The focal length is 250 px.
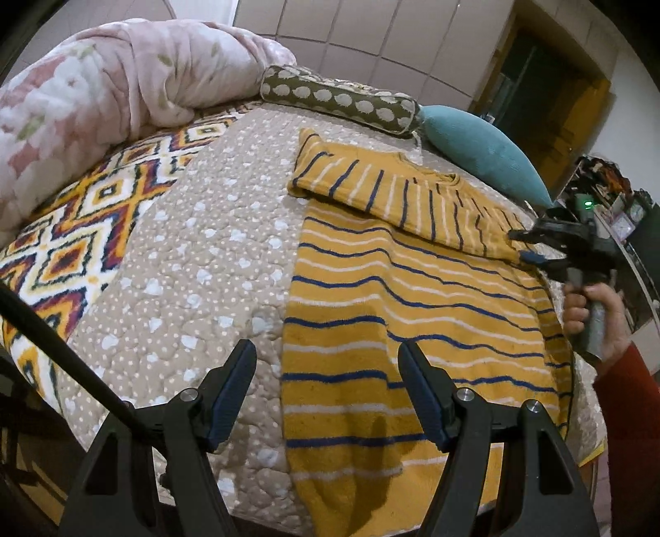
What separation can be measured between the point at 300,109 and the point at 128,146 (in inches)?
16.36

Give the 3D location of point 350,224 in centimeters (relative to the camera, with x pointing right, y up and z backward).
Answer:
(2.5, 5.8, -27.0)

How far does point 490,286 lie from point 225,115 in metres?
0.603

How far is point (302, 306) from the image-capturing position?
0.192 meters

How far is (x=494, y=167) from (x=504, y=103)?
280.5 cm

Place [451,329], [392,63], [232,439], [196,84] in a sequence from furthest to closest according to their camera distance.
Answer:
[392,63] > [196,84] > [451,329] > [232,439]

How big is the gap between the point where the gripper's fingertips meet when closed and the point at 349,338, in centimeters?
4.6

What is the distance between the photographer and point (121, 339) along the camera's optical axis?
13.1 centimetres

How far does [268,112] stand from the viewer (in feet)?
1.595

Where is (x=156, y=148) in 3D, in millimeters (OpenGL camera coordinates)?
(-283, 214, -311)

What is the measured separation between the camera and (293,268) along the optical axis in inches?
8.87

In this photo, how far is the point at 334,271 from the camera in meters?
0.220

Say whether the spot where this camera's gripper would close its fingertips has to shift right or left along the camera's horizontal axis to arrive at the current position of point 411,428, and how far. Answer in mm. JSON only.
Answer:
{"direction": "right", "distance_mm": 53}

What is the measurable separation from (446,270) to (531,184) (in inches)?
19.72

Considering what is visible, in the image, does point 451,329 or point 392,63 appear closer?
point 451,329

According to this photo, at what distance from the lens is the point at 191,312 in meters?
0.169

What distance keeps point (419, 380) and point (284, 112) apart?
0.614 meters

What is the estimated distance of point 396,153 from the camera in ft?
1.483

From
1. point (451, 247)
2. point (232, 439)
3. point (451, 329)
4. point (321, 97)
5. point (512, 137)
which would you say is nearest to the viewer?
point (232, 439)

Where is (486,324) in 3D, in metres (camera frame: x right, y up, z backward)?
(0.162, -0.047, -0.221)

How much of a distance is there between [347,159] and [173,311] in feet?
0.992

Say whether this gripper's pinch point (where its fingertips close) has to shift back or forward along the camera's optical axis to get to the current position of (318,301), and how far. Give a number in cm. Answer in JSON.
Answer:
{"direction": "forward", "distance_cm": 6.6}

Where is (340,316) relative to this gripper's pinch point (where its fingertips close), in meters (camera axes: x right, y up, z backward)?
(0.010, 0.007, -0.057)

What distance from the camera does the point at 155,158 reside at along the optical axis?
0.289 m

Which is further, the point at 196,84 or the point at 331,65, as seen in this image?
the point at 331,65

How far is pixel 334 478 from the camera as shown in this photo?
0.378 feet
